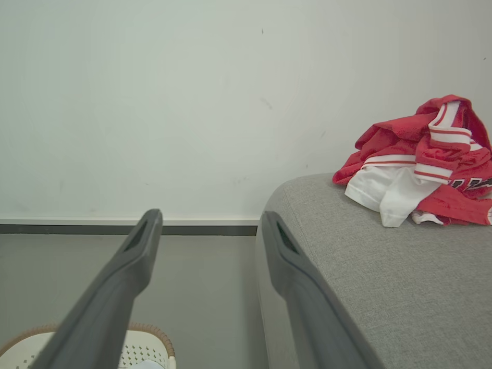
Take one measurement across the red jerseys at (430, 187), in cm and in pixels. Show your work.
Physical size ≈ 16.0 cm
Opposite edges: (385, 226), (489, 138)
Size in the image = √((489 − 385)² + (226 − 138)²) = 136 px
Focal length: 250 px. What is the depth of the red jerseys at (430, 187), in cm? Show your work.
Distance = focal length × physical size / size in the image = 250 × 16.0 / 136 = 29.4 cm
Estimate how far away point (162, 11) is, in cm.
57.5
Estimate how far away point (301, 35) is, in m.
0.586
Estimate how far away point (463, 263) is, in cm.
25.4
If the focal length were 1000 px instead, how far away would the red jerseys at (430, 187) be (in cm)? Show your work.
Distance = focal length × physical size / size in the image = 1000 × 16.0 / 136 = 117.6 cm
